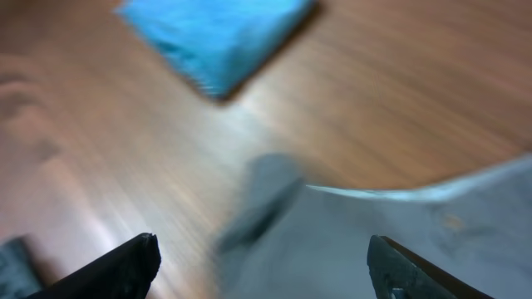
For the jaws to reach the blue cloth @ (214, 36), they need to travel 2.6 in to the left, 2.3 in up and 12.1 in forward.
